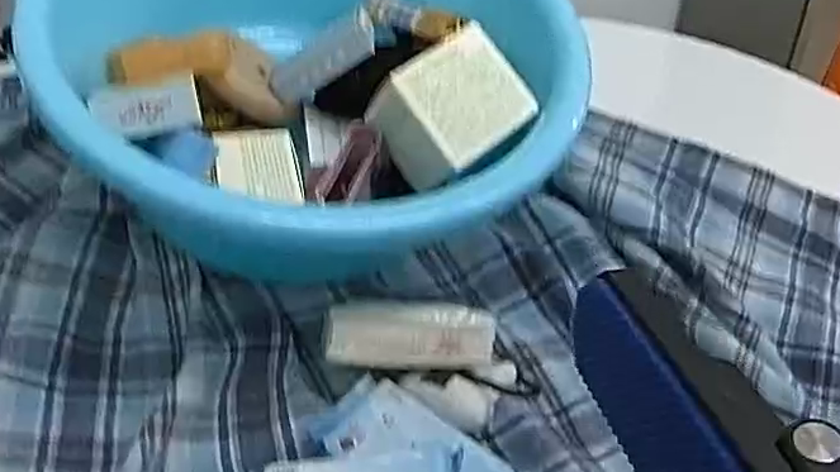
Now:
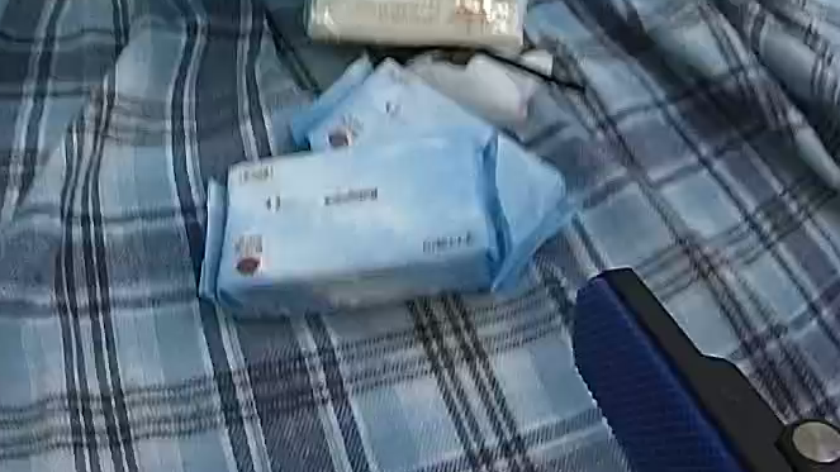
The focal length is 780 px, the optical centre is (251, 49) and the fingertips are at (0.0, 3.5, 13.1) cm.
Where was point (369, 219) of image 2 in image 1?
out of view
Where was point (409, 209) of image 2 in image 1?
out of view
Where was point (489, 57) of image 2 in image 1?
[464, 377]
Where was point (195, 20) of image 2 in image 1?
[236, 341]
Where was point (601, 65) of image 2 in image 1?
[559, 361]
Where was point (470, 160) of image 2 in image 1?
[441, 467]
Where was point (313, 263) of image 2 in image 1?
out of view
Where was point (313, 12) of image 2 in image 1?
[329, 345]
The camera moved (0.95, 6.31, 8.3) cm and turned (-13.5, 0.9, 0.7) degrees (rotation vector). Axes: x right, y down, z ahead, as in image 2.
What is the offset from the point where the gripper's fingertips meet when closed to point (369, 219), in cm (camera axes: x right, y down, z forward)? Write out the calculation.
Match in image 1: out of view, so can't triangulate
Depth ≈ 20.5 cm
Right of the camera ≈ 3.2 cm
Down from the camera ≈ 4.6 cm
Offset = (right, down, depth) − fingertips = (3.2, 4.6, 20.5) − (0.0, 3.5, 13.1) = (3.2, 1.1, 7.4) cm
If I closed now, would that point be between the fingertips? no
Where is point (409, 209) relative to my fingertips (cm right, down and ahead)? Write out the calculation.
Match in image 1: out of view, so can't triangulate
Depth ≈ 20.3 cm
Right of the camera ≈ 4.2 cm
Down from the camera ≈ 4.3 cm
Offset = (right, down, depth) − fingertips = (4.2, 4.3, 20.3) − (0.0, 3.5, 13.1) = (4.2, 0.8, 7.2) cm
If I closed now, would that point be between the fingertips? no
